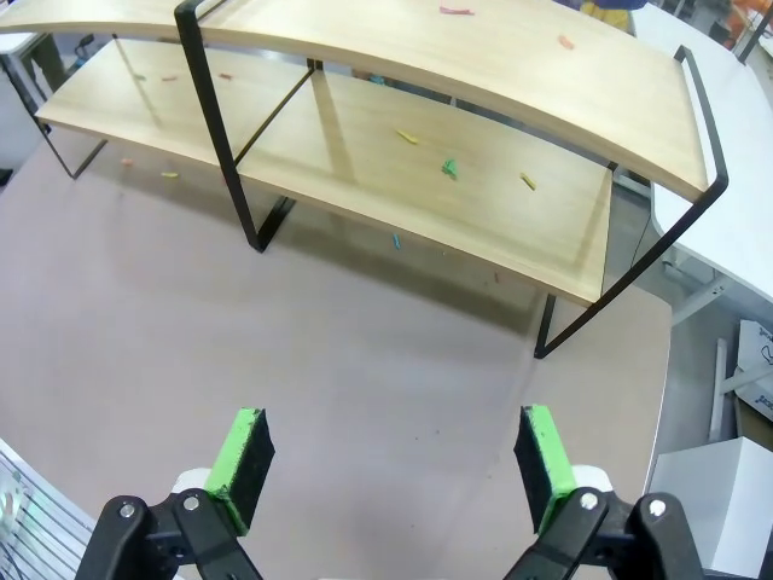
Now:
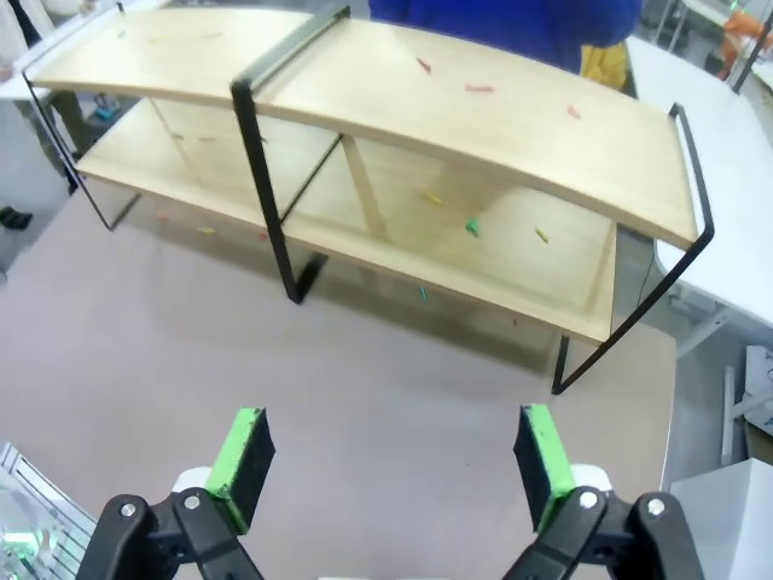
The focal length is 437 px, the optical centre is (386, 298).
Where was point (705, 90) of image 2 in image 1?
[711, 53]
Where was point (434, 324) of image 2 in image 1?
[408, 277]
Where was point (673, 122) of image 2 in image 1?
[679, 66]
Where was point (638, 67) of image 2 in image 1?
[640, 24]
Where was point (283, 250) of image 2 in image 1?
[239, 192]
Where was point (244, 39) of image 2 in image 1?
out of view
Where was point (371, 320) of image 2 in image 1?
[339, 271]
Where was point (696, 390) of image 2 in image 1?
[686, 361]
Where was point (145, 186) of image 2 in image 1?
[100, 129]
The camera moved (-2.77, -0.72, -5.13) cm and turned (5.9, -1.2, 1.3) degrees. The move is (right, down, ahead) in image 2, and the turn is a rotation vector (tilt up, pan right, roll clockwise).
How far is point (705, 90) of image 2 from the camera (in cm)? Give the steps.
Same point in image 1: (711, 53)
Lens distortion: too large to triangulate
Estimated depth ~ 111.8 cm
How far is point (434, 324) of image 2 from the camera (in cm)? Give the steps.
Same point in image 1: (408, 277)
Lens distortion: small
Corrected for the turn = (408, 277) rotated by (-5.9, 1.2, -1.3) degrees = (417, 321)
Parallax in x = 417 - 434 = -17 px
Pixels from centre = 417 - 386 = 31 px
Depth = (focal length * move right - pixels from centre * move ahead) / parallax = (437 * (-2.77) - 31 * (-5.13)) / (-17) = (-1210.49 - (-159.03)) / (-17) = -1051.46 / (-17) = 61.9 cm
